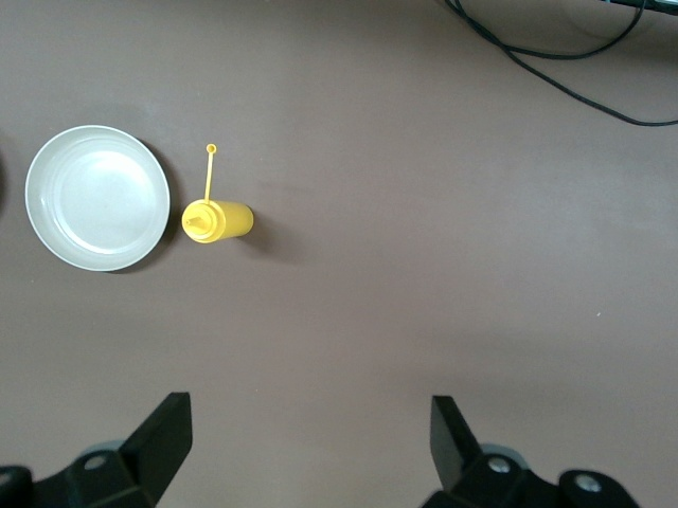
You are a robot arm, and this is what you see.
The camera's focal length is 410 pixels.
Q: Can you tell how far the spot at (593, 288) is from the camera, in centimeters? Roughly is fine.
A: 59 cm
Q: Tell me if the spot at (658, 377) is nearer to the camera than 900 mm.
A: Yep
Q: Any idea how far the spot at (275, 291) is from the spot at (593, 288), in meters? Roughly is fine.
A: 0.46 m
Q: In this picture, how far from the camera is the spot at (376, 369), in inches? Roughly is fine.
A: 24 in
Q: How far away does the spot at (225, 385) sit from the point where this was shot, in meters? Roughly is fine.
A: 0.61 m
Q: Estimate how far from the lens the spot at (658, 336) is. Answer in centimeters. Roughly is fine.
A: 59 cm
